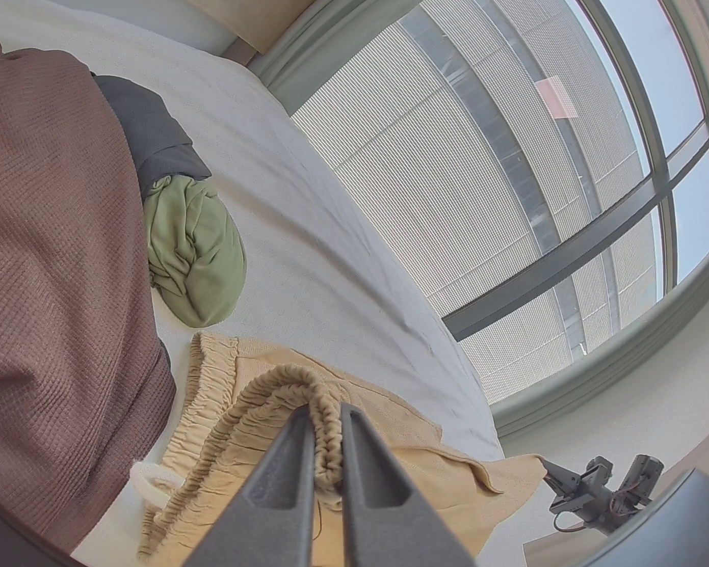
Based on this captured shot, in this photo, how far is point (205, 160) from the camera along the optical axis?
278mm

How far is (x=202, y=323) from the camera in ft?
0.59

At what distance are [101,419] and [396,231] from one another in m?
1.26

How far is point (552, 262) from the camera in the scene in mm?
1244

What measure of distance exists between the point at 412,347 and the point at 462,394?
0.38m

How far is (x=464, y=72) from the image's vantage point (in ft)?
2.94

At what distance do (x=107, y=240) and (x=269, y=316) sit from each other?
0.17 metres

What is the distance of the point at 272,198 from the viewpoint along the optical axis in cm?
39.2

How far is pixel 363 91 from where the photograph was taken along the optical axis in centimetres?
95.3

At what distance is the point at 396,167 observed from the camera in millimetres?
1113

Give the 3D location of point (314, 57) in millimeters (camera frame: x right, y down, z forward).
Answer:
(-128, -846, 778)

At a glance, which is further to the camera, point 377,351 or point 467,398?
point 467,398

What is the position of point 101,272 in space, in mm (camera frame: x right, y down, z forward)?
(-135, -4, 103)

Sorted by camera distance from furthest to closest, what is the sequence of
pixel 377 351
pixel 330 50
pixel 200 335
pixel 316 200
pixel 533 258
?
pixel 533 258 → pixel 330 50 → pixel 316 200 → pixel 377 351 → pixel 200 335

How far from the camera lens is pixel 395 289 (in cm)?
79.2

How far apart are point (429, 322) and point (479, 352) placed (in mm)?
728

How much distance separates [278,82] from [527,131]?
1105 mm

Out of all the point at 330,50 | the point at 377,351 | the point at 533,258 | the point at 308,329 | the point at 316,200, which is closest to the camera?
the point at 308,329

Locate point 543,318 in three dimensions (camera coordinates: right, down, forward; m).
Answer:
(1.112, 0.214, 1.387)

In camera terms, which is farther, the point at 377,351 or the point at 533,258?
the point at 533,258

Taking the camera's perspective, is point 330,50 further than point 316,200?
Yes

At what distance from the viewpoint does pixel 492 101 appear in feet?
3.09

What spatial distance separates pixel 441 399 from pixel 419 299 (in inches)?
19.87
